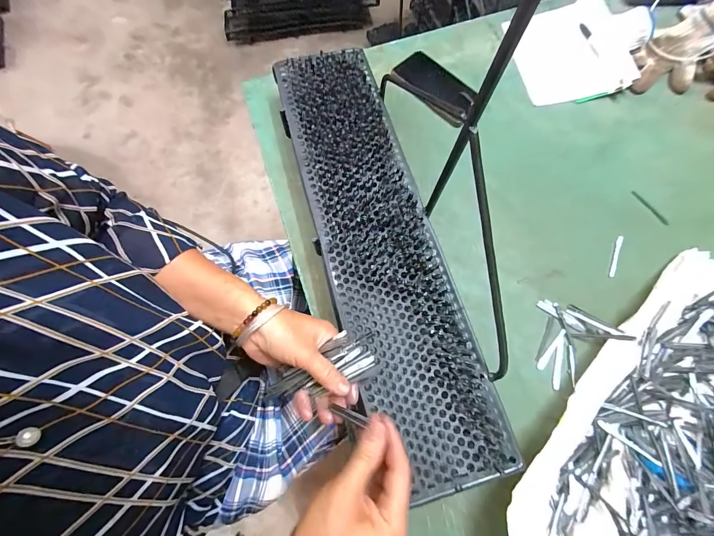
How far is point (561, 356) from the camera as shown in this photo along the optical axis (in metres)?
0.41

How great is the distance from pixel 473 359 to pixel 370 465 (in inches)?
6.39

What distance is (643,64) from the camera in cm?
55.7

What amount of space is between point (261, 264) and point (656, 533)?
0.58 metres

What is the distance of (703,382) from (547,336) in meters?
0.19

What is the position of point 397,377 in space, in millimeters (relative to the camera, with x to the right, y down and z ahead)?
(45, 122, 345)

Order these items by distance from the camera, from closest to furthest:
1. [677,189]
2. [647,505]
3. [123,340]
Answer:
[123,340] → [647,505] → [677,189]

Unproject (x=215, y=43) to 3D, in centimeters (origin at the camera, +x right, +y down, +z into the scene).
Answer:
(-63.6, -100.8, 138.8)

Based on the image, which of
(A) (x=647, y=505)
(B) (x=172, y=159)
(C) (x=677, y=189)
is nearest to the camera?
(A) (x=647, y=505)

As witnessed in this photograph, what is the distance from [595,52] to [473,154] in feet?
1.83

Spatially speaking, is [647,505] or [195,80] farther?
[195,80]

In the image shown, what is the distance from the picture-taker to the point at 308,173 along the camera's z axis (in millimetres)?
420

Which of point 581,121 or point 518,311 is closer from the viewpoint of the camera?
point 518,311

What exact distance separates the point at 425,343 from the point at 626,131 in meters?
0.53

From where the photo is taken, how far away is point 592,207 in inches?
19.11

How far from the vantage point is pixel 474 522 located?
0.36 meters

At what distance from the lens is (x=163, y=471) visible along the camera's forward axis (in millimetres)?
247

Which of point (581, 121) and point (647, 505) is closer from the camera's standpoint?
point (647, 505)

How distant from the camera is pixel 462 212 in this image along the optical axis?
47.5 centimetres

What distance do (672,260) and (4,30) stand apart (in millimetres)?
2707

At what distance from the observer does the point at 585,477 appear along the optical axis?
0.36 metres

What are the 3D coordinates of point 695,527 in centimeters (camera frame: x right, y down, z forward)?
(35.6, 27.3, 32.5)

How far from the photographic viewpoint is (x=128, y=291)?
0.24 metres
